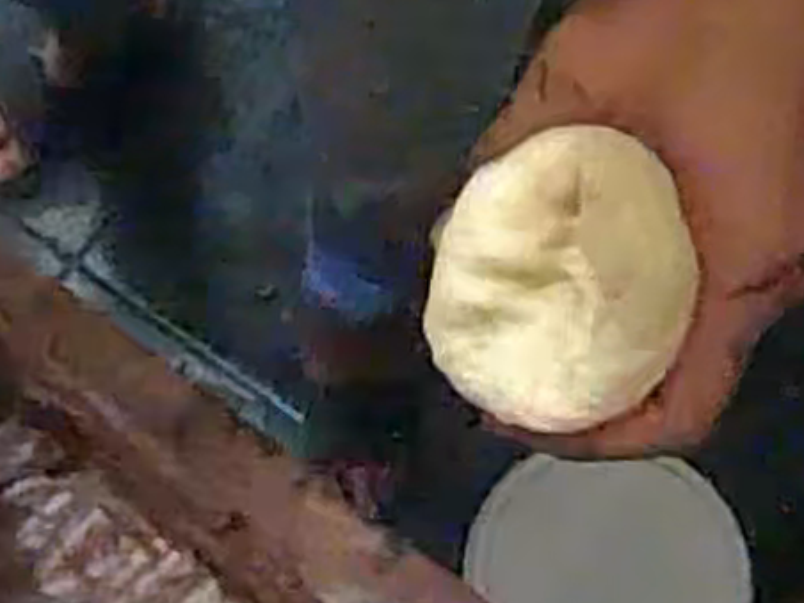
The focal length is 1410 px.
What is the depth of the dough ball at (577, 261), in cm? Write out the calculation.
Edge pixels: (560, 126), (560, 437)
Physical size ~ 7.5 cm
Size in pixels = 437 - 126 = 311 px
Depth = focal length * physical size / size in pixels = 1410 * 7.5 / 311 = 34.0 cm
